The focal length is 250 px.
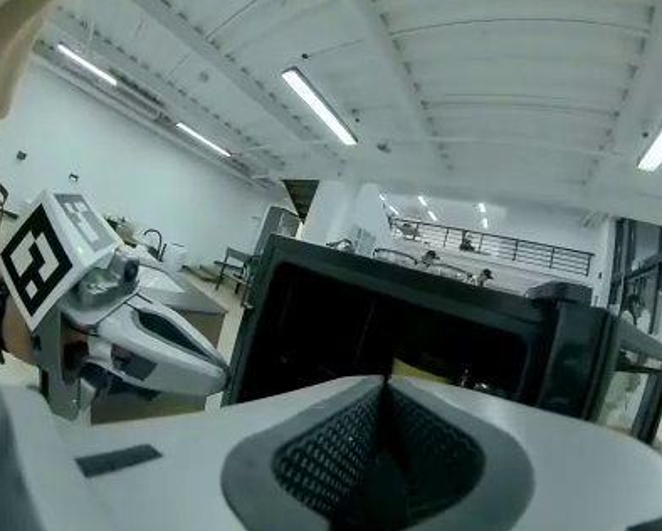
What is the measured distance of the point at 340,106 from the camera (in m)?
2.74

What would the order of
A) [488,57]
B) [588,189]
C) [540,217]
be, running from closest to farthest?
[488,57] < [588,189] < [540,217]

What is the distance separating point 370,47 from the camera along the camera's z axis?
1582 mm

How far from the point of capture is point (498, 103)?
1675 mm

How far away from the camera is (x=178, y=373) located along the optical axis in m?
0.18

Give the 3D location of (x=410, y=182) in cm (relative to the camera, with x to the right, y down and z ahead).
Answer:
(114.7, -123.8, 348.0)

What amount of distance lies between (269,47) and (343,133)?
1.23 metres

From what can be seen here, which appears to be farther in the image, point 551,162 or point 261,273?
point 551,162

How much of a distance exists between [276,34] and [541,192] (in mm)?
3455

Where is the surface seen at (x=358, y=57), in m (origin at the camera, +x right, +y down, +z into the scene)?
(0.162, -1.889, 1.907)

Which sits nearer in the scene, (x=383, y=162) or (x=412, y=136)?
(x=412, y=136)

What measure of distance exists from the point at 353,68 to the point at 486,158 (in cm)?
183.7

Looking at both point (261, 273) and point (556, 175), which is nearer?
point (261, 273)

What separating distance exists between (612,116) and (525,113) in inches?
31.00

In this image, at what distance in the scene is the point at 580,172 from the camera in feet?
5.97

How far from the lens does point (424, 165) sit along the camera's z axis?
10.726 feet

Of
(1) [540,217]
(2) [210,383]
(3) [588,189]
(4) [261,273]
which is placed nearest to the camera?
(2) [210,383]

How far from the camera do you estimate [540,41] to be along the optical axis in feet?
3.13

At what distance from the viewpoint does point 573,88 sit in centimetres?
109.6

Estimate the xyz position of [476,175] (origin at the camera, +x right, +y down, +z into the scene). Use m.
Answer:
(1.897, -1.213, 2.870)

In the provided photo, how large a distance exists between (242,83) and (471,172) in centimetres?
317.3

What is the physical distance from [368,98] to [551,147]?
1999 mm

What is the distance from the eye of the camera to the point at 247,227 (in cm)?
528.2
